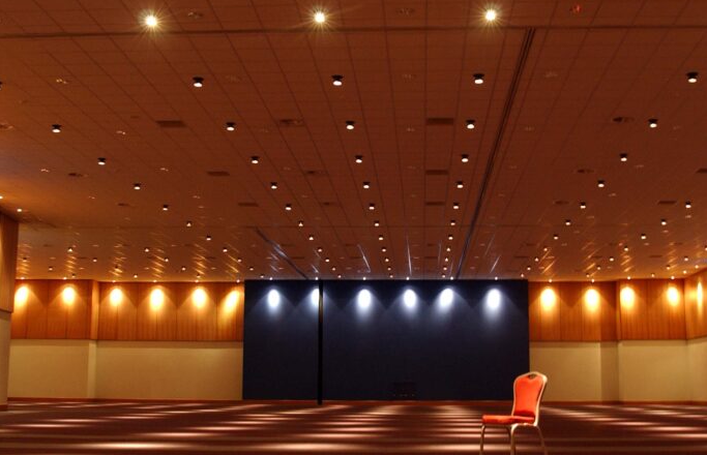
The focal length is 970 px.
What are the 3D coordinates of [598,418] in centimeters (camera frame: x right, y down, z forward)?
(551, 429, 2171)

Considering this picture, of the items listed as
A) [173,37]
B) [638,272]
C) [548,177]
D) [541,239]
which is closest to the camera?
[173,37]

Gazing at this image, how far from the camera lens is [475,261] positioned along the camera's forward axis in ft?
108

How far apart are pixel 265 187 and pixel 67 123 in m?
5.92

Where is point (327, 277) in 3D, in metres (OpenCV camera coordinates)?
(-1.00, 1.96, 37.97)

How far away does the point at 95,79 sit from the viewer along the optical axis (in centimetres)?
1432

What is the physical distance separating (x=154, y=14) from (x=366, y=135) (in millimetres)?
6054

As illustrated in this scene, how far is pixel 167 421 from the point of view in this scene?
19.6 m

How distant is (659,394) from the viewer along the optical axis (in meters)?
38.9

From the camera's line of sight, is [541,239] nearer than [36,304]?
Yes

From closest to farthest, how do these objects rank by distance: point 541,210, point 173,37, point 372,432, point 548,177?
point 173,37 → point 372,432 → point 548,177 → point 541,210

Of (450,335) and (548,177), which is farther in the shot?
(450,335)

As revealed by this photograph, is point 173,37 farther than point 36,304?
No

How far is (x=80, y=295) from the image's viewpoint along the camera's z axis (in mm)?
40498

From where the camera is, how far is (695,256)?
1287 inches

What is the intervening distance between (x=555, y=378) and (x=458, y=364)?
4405 millimetres

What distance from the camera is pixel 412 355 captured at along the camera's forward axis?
125 ft

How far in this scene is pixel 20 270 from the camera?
3762 centimetres

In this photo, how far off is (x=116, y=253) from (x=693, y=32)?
24.1m

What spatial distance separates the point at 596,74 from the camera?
13875 millimetres

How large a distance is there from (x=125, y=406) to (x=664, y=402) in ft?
68.8

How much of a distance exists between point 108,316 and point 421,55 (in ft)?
101

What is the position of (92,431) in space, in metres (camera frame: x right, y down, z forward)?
(-4.10, 3.21, 15.41)
